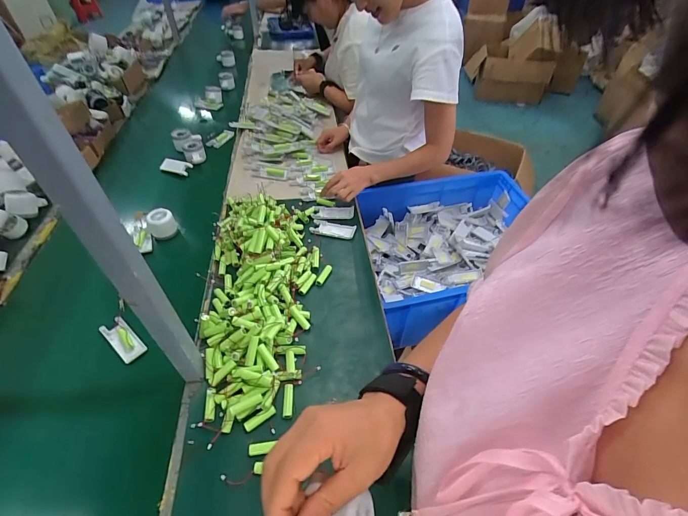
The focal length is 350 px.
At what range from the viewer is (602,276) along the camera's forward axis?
213 millimetres

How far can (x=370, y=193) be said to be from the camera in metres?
0.983

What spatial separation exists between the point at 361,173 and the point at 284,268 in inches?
11.94

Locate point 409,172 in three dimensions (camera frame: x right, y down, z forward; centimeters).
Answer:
(15.9, -21.0, 86.2)

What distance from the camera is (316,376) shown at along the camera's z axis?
58.1 cm

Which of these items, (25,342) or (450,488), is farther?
(25,342)

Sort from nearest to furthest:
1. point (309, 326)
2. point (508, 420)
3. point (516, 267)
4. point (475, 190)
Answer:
point (508, 420)
point (516, 267)
point (309, 326)
point (475, 190)

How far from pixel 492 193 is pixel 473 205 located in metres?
0.062

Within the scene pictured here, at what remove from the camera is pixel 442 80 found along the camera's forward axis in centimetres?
70.8

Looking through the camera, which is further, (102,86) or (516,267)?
(102,86)

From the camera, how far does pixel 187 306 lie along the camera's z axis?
924mm

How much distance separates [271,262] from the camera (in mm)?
703

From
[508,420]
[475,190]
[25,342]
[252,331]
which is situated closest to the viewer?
[508,420]

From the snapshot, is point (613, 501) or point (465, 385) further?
point (465, 385)

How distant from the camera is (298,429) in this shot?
0.266 meters

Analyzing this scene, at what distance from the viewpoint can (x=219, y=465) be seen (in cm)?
49.4

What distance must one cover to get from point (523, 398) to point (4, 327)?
38.18 inches

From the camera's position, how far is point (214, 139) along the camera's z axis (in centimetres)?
116.8

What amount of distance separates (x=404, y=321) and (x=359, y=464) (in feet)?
2.019

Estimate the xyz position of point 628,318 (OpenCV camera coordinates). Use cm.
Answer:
(15.7, 3.3, 19.4)

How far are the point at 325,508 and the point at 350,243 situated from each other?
0.582m

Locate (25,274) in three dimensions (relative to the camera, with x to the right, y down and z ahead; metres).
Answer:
(-0.699, 0.036, 0.771)

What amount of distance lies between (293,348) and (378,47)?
0.657 m
